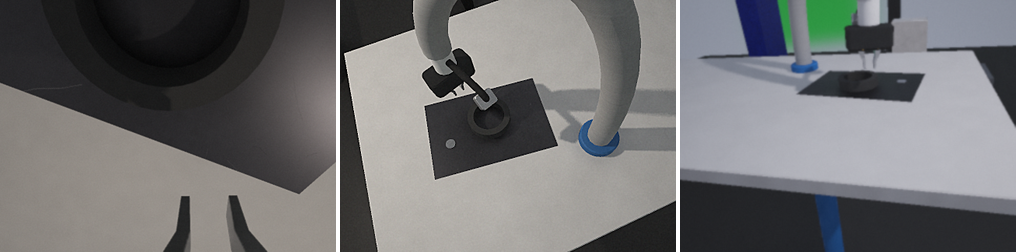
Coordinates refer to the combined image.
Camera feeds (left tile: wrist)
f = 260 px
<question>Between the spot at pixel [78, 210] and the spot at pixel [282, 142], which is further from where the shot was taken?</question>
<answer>the spot at pixel [78, 210]</answer>
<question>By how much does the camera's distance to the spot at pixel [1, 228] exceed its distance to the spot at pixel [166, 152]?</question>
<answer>79 millimetres</answer>
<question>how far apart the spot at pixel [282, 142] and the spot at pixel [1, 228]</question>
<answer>283 millimetres</answer>
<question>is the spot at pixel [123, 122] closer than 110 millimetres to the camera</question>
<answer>nope</answer>
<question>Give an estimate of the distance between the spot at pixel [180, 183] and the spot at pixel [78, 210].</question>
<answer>103 millimetres</answer>
